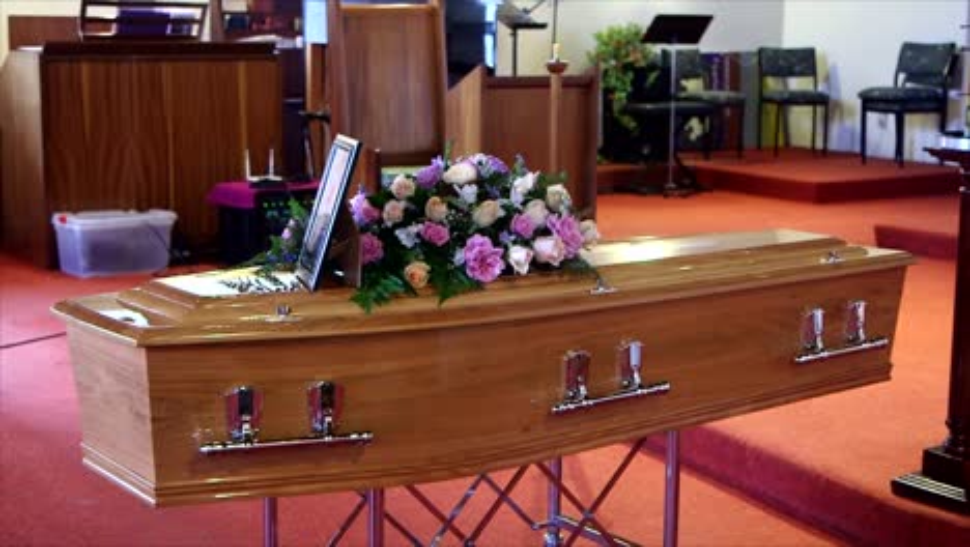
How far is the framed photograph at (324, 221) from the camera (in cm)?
211.7
